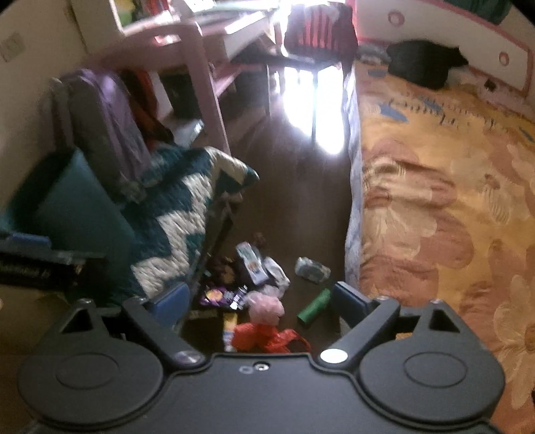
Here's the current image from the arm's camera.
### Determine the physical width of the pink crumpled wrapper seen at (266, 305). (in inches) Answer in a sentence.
The width of the pink crumpled wrapper seen at (266, 305) is 4.3 inches.

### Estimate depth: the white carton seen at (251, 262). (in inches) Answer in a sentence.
Seen from the camera, the white carton seen at (251, 262) lies at a depth of 34.7 inches.

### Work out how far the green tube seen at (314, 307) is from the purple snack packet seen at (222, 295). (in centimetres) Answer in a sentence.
The vector from the green tube seen at (314, 307) to the purple snack packet seen at (222, 295) has a length of 30.8 centimetres.

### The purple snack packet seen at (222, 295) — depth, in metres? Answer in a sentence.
Looking through the camera, the purple snack packet seen at (222, 295) is about 0.822 metres away.

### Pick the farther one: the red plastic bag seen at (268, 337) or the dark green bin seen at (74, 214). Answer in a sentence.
Of the red plastic bag seen at (268, 337) and the dark green bin seen at (74, 214), the more remote from the camera is the red plastic bag.

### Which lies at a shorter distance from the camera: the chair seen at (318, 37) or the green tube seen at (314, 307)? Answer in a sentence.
Of the chair seen at (318, 37) and the green tube seen at (314, 307), nearest the camera position is the green tube.

